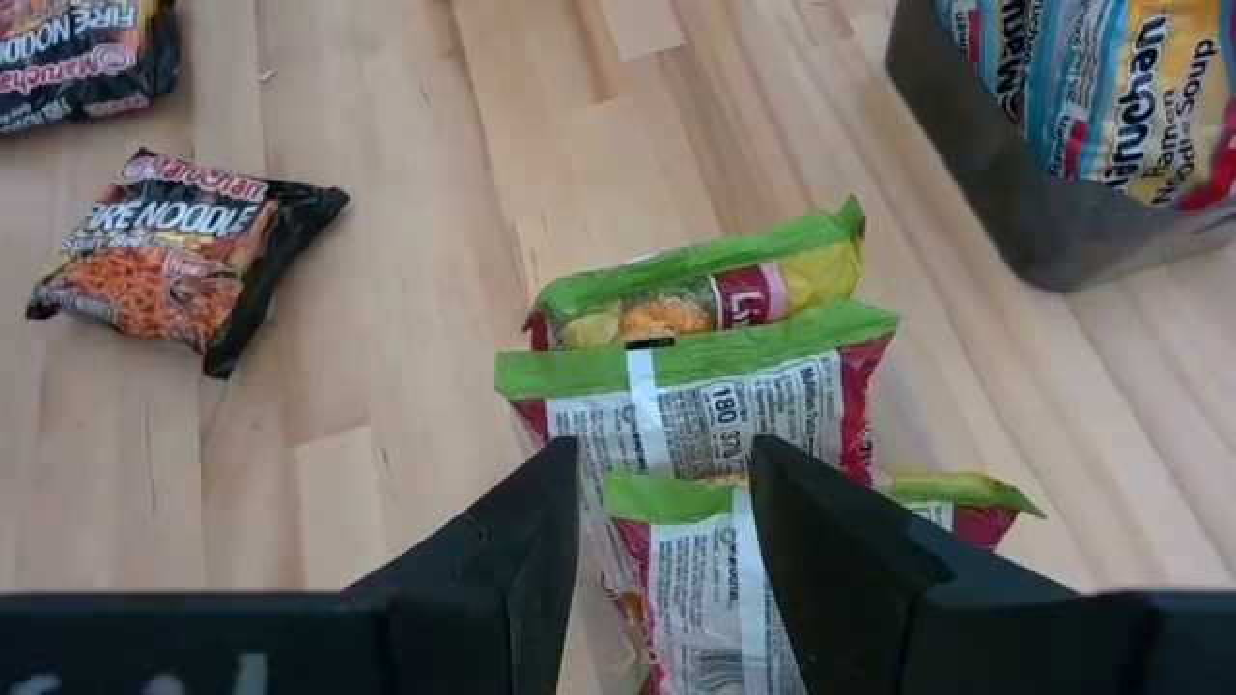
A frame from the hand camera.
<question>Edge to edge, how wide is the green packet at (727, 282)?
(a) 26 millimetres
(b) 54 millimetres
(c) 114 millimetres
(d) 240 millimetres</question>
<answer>(a)</answer>
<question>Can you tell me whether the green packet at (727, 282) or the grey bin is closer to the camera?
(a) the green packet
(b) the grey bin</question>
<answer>(a)</answer>
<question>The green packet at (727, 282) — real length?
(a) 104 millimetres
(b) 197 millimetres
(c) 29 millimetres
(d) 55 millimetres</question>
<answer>(a)</answer>
